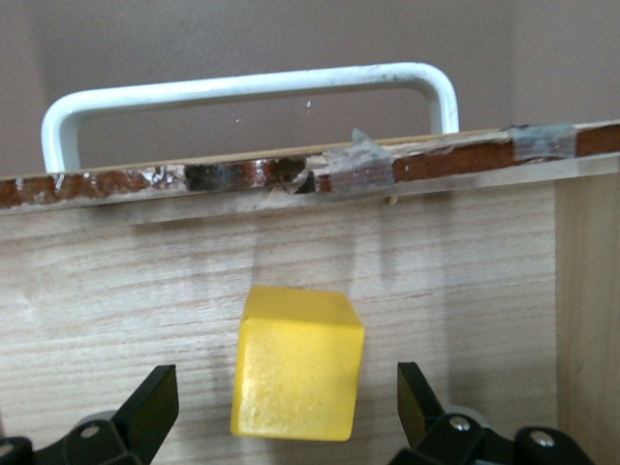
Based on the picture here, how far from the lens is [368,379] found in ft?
0.658

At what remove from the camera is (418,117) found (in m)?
0.291

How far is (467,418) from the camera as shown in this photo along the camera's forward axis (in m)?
0.105

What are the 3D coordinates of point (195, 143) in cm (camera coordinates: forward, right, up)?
(28.0, -8.8, 6.8)

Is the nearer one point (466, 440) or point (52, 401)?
point (466, 440)

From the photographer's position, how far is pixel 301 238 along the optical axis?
18.6 cm

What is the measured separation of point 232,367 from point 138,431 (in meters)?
0.079

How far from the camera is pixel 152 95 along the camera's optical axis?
0.143 metres

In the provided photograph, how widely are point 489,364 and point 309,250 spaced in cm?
11.9

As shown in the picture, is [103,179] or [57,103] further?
[57,103]

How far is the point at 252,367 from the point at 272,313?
2.2cm

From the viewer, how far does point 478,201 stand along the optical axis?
0.189 metres

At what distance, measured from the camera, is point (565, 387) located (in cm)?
20.6

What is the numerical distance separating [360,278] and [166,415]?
0.105m

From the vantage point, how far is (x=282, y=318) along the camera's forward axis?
0.474 ft

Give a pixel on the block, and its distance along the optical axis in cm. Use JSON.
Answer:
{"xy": [297, 362], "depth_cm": 14.3}

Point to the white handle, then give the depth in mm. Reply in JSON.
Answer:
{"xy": [243, 91], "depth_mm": 145}

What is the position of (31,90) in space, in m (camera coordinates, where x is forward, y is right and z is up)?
(0.262, -0.198, 0.101)

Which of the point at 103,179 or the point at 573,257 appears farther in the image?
the point at 573,257
